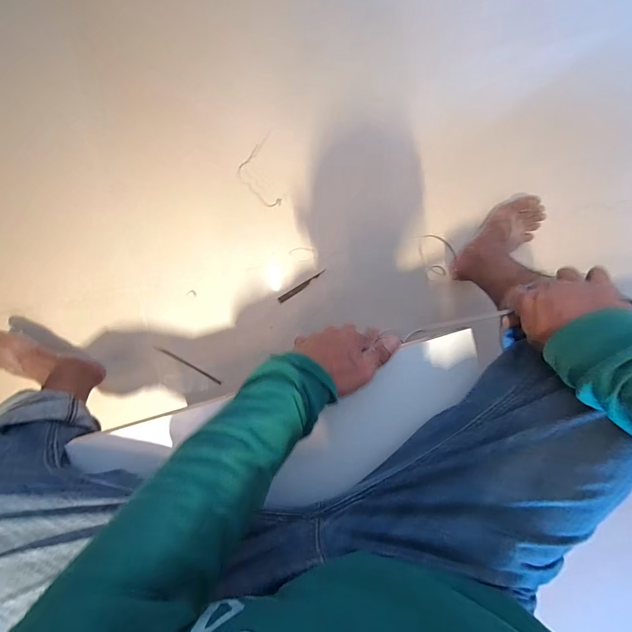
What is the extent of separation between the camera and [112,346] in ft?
2.546

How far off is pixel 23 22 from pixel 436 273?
144.8 cm

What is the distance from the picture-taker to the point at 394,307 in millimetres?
791

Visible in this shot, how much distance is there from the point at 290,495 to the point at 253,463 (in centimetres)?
17.9

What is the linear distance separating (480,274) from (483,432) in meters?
0.429

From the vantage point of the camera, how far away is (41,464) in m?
0.380

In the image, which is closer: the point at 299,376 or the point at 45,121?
the point at 299,376

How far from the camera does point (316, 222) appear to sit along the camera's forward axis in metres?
0.737

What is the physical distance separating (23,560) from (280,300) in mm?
561

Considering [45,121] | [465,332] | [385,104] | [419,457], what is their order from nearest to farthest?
[419,457] → [465,332] → [385,104] → [45,121]

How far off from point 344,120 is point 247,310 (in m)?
0.466

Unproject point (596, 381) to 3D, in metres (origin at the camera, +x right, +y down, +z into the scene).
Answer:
(0.232, 0.054, 0.273)

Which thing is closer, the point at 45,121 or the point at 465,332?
the point at 465,332

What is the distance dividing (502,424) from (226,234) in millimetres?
632

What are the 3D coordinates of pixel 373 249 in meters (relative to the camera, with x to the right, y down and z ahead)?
(0.133, -0.155, 0.765)

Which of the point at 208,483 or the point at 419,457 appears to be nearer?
the point at 208,483

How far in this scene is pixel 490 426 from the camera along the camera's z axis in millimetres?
346

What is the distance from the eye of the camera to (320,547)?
32.0 centimetres

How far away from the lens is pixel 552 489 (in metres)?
0.309

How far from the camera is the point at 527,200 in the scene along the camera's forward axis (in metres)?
0.697

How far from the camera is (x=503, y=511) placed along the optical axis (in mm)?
310

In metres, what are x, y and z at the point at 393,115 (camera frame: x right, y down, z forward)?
(0.167, -0.431, 0.706)

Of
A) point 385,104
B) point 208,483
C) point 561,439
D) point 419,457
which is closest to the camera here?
point 208,483
